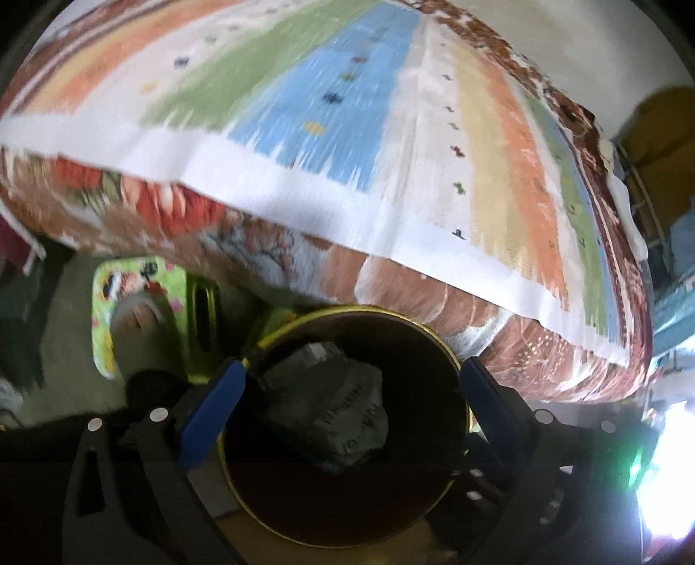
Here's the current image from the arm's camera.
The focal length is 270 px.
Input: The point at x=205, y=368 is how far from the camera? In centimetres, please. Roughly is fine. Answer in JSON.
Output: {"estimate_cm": 44}
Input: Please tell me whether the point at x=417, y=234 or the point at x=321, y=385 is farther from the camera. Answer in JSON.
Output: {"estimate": "point at x=321, y=385"}
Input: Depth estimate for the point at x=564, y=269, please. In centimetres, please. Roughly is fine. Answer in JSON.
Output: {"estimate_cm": 30}
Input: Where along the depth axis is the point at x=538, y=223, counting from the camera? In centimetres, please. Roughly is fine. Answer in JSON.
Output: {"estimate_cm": 29}
